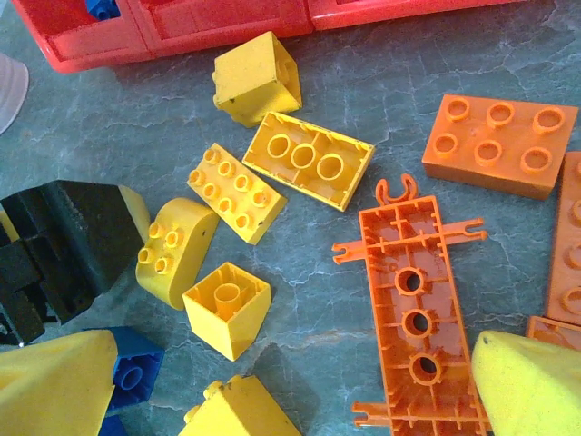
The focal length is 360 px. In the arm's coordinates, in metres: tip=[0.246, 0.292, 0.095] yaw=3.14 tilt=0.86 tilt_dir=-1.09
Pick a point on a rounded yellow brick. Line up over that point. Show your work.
Rounded yellow brick: at (172, 250)
Spot straight below the gripper: (378, 335)
Gap right in the image ≈ -0.111 m
Gap up in the image ≈ 0.046 m
Image right, in the arm's axes = (cos(yaw), sin(yaw)) = (cos(3.14), sin(3.14)) = (-1.000, 0.002)
Image up, in the arm's axes = (-sin(yaw), cos(yaw)) = (-0.002, -1.000)
Move = gap right × image right + gap up × image up = -0.111 × (-1.000, 0.002) + 0.046 × (-0.002, -1.000) = (0.111, -0.046) m
New position = tip + move = (0.246, 0.292) + (0.111, -0.046) = (0.357, 0.246) m
Distance to move = √(0.111² + (-0.046)²) = 0.120 m
Lined up to begin with (within 0.02 m)? 0.120 ≥ 0.02, so no
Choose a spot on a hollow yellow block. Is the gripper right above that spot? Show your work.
Hollow yellow block: at (306, 159)
Spot straight below the gripper: (378, 335)
Gap right in the image ≈ -0.026 m
Gap up in the image ≈ 0.085 m
Image right, in the arm's axes = (cos(yaw), sin(yaw)) = (cos(3.14), sin(3.14)) = (-1.000, 0.002)
Image up, in the arm's axes = (-sin(yaw), cos(yaw)) = (-0.002, -1.000)
Move = gap right × image right + gap up × image up = -0.026 × (-1.000, 0.002) + 0.085 × (-0.002, -1.000) = (0.026, -0.085) m
New position = tip + move = (0.246, 0.292) + (0.026, -0.085) = (0.272, 0.207) m
Distance to move = √(0.026² + (-0.085)²) = 0.089 m
Lined up (within 0.02 m)? 0.089 ≥ 0.02, so no
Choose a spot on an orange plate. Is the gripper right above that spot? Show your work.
Orange plate: at (498, 144)
Spot straight below the gripper: (378, 335)
Gap right in the image ≈ 0.057 m
Gap up in the image ≈ 0.070 m
Image right, in the arm's axes = (cos(yaw), sin(yaw)) = (cos(3.14), sin(3.14)) = (-1.000, 0.002)
Image up, in the arm's axes = (-sin(yaw), cos(yaw)) = (-0.002, -1.000)
Move = gap right × image right + gap up × image up = 0.057 × (-1.000, 0.002) + 0.070 × (-0.002, -1.000) = (-0.057, -0.070) m
New position = tip + move = (0.246, 0.292) + (-0.057, -0.070) = (0.189, 0.222) m
Distance to move = √((-0.057)² + (-0.070)²) = 0.090 m
Lined up (within 0.02 m)? 0.090 ≥ 0.02, so no
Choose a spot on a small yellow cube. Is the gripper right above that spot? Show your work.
Small yellow cube: at (227, 305)
Spot straight below the gripper: (378, 335)
Gap right in the image ≈ -0.067 m
Gap up in the image ≈ 0.014 m
Image right, in the arm's axes = (cos(yaw), sin(yaw)) = (cos(3.14), sin(3.14)) = (-1.000, 0.002)
Image up, in the arm's axes = (-sin(yaw), cos(yaw)) = (-0.002, -1.000)
Move = gap right × image right + gap up × image up = -0.067 × (-1.000, 0.002) + 0.014 × (-0.002, -1.000) = (0.067, -0.014) m
New position = tip + move = (0.246, 0.292) + (0.067, -0.014) = (0.313, 0.278) m
Distance to move = √(0.067² + (-0.014)²) = 0.068 m
Lined up (within 0.02 m)? 0.068 ≥ 0.02, so no
